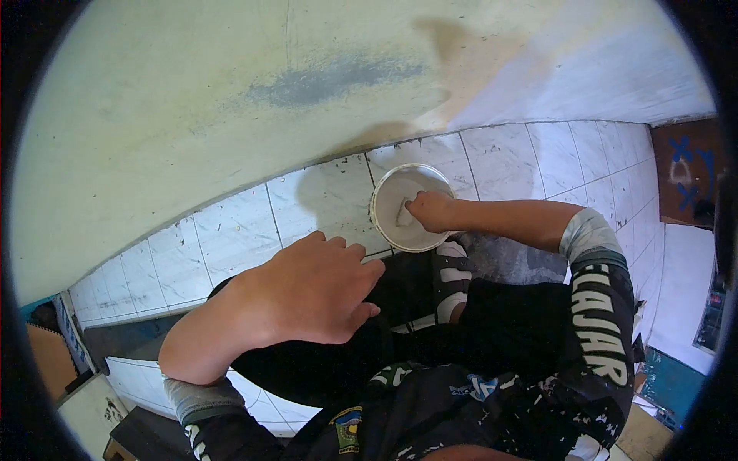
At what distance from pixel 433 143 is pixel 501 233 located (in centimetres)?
42.6

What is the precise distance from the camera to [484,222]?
0.336 metres

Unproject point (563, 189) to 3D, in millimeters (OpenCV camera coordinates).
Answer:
(754, -161, 705)

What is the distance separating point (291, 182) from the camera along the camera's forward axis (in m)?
0.634

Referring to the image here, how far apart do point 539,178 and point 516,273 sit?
1.182 feet

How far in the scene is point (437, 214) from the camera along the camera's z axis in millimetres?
413

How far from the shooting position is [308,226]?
0.648m

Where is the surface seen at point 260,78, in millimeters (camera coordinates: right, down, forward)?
(-122, -162, 194)

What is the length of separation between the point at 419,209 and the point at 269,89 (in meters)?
0.331

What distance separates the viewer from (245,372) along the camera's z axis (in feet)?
0.833

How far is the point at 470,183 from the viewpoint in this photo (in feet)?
2.183

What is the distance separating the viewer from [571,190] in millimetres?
711

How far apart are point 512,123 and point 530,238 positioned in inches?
24.36

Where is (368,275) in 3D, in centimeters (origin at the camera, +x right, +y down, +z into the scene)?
(-0.4, 4.0, 20.2)

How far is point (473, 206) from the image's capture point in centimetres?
35.2

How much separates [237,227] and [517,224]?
0.703 metres

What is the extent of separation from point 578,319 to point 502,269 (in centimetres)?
55.8

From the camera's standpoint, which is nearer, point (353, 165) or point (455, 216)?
point (455, 216)

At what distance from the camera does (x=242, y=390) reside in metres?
0.680
